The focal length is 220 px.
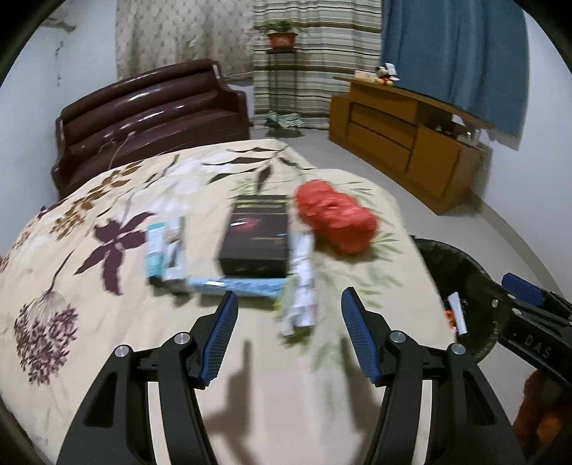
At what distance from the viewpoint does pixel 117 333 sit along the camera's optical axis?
12.7 centimetres

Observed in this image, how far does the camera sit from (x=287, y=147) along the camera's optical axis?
1.470 ft

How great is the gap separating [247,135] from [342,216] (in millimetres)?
2065

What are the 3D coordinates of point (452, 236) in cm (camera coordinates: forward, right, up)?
(105.0, 97.2, 2.1)

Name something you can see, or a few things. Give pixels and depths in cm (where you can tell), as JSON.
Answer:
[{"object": "plant stand", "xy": [282, 51], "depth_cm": 150.4}, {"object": "floral tablecloth", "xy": [107, 322]}, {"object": "wooden cabinet", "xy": [404, 135], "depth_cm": 120.1}, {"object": "light blue tube", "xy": [236, 285]}, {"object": "teal-white carton", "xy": [155, 253], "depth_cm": 17.2}, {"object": "white wrapper", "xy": [302, 282], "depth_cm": 15.2}]

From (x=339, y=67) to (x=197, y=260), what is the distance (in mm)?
2411

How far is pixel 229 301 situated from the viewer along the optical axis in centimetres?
10.5

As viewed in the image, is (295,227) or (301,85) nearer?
(295,227)

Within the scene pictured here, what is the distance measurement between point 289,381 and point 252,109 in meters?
2.72

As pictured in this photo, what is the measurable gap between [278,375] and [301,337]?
0.03 m

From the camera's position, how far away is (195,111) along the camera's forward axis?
1.79m

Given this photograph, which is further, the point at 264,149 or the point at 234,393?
the point at 264,149

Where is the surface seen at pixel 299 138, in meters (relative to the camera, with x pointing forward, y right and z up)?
(2.053, 0.099, 1.028)

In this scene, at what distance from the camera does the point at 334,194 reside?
19.5cm

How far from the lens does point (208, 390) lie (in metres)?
0.11

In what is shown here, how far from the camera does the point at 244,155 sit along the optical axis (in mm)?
373

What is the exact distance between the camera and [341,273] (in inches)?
6.87

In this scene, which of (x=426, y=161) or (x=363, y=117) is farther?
(x=363, y=117)
